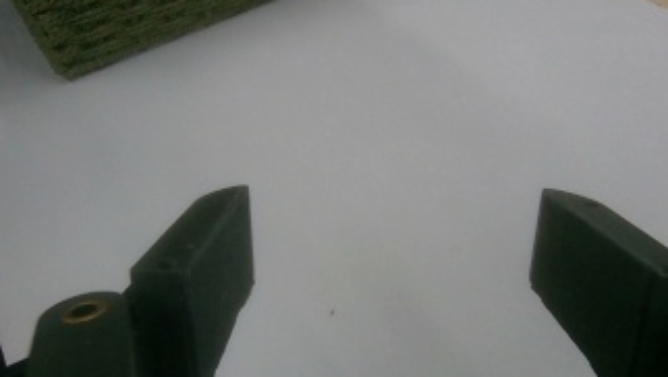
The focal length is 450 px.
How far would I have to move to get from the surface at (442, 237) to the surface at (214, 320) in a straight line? Close to 16.9cm.
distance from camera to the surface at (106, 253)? Close to 23.3cm.
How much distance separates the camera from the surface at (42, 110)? About 30.8cm.
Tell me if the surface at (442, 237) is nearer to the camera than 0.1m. no
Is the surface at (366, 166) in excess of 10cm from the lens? yes
